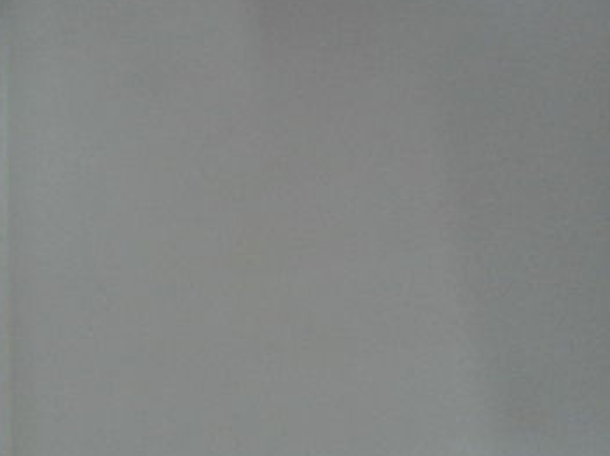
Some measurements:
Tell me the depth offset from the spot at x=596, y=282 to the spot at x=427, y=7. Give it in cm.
The spot at x=427, y=7 is farther by 6.7cm.
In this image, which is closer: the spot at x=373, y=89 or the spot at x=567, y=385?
It's the spot at x=567, y=385.
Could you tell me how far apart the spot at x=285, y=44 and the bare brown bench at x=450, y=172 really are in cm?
Best guess: 12.8cm.
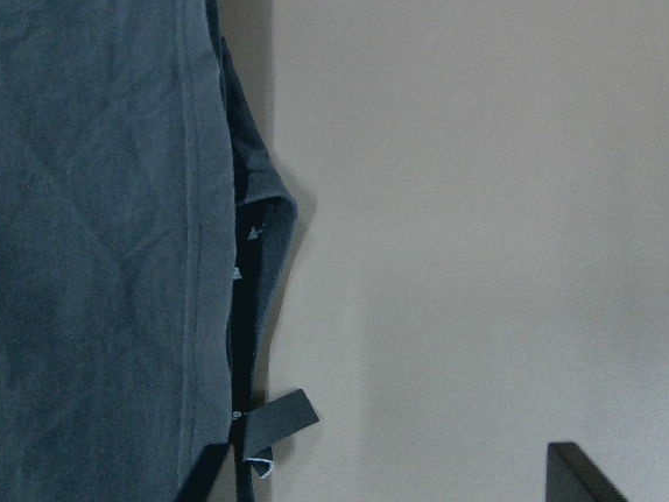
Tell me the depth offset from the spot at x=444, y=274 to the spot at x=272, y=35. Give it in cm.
The spot at x=272, y=35 is farther by 4.9cm.
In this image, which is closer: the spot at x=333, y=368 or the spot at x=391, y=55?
It's the spot at x=333, y=368.
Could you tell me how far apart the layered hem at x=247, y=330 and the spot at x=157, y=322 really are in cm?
Best guess: 3.7cm.
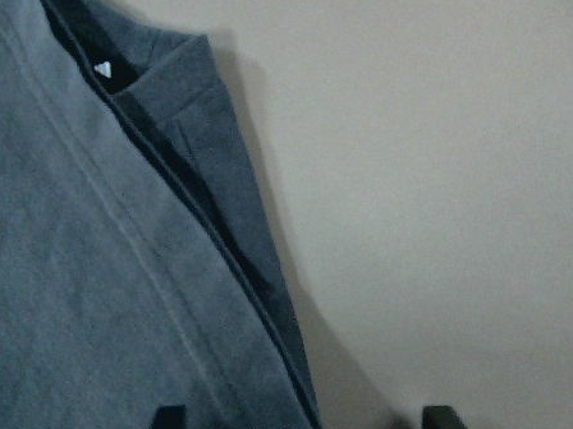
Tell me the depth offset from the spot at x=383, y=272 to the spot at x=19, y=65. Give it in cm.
The spot at x=19, y=65 is farther by 3.7cm.
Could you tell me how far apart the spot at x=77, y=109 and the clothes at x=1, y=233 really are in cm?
Best guess: 4.9cm.
